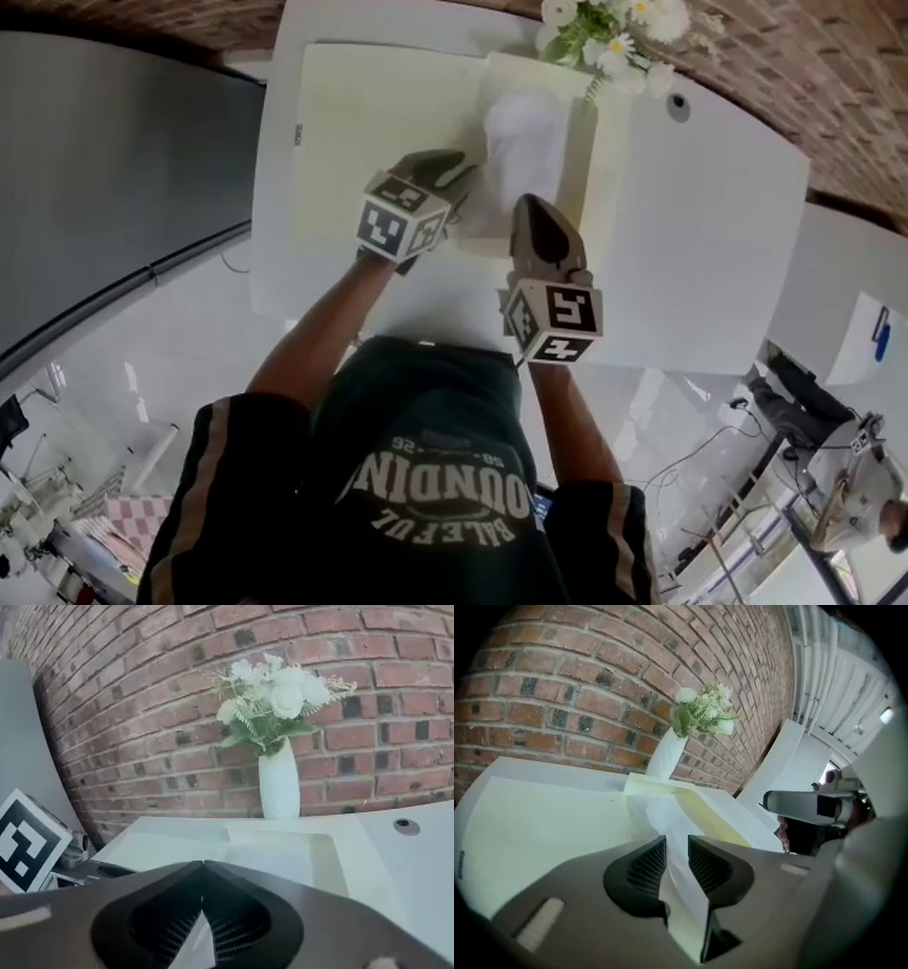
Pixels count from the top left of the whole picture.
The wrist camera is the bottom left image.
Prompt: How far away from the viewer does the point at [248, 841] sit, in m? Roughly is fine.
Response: That's 0.34m.

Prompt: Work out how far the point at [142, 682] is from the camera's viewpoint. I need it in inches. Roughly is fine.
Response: The camera is 14in from the point at [142, 682].

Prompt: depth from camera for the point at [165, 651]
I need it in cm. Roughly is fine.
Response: Depth: 32cm.

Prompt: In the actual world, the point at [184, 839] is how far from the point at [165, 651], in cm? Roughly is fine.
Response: It's about 45cm.

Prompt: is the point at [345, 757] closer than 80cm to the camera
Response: Yep.

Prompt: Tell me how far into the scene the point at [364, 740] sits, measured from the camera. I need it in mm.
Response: It's about 310mm away.

